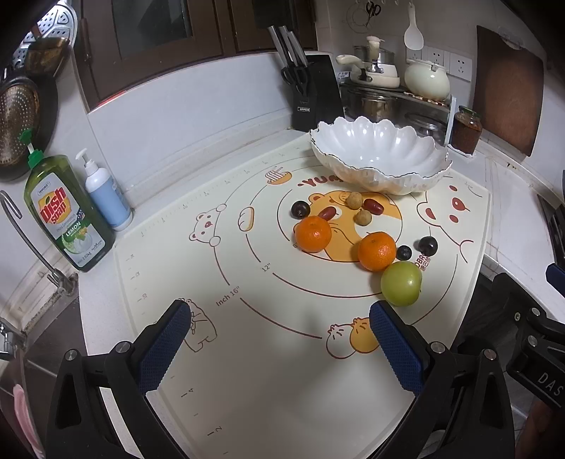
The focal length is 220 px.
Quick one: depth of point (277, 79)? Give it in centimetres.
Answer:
49.8 centimetres
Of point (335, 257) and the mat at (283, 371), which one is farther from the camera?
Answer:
point (335, 257)
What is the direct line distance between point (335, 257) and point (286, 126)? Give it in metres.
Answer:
0.503 metres
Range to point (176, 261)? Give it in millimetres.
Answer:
292 millimetres
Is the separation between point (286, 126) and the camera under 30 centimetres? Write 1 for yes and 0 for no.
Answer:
0
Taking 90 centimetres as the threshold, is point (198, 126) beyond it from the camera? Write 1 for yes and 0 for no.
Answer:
0
